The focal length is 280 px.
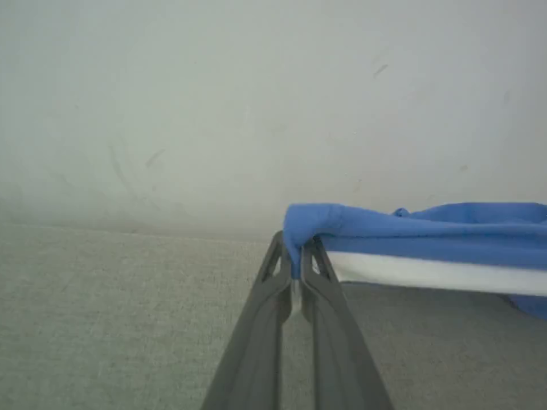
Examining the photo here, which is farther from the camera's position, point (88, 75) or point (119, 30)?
point (88, 75)

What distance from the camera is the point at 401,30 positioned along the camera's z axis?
0.704 ft

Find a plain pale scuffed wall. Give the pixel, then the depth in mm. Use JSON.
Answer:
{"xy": [284, 102], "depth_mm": 265}

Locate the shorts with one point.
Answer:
(484,239)

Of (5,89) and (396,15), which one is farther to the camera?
(5,89)

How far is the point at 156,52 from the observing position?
0.805ft

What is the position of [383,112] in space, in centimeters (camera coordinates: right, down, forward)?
(10.6, -9.0, 26.3)

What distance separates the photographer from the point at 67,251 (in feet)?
0.672

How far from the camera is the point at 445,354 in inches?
7.08

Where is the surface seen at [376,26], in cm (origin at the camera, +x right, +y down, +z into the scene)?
(8.3, -14.5, 21.5)

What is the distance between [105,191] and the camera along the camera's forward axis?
1.162 feet

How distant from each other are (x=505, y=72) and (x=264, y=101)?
0.730 feet

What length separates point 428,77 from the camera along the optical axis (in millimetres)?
237

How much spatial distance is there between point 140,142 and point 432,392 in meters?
0.327

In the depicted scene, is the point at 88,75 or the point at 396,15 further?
the point at 88,75

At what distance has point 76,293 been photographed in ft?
0.591

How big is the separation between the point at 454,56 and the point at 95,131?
1.147ft

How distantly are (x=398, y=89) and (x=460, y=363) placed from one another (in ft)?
0.740

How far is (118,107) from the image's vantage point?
11.11 inches
